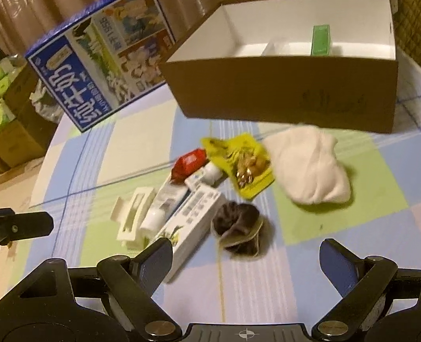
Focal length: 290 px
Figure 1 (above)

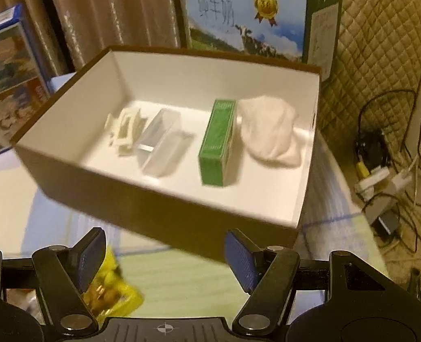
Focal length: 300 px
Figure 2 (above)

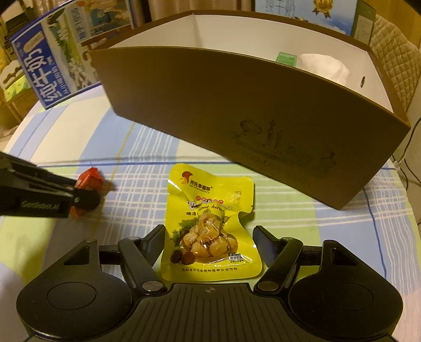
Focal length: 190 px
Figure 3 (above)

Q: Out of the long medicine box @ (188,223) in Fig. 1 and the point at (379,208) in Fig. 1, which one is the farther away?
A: The long medicine box @ (188,223) in Fig. 1
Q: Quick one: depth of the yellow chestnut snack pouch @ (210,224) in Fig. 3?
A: Around 14 cm
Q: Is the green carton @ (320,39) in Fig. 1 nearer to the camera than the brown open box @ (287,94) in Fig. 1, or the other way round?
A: The brown open box
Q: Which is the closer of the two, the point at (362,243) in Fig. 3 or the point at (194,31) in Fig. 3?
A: The point at (362,243) in Fig. 3
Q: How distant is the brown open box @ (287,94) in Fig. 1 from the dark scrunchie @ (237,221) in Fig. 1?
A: Around 18 cm
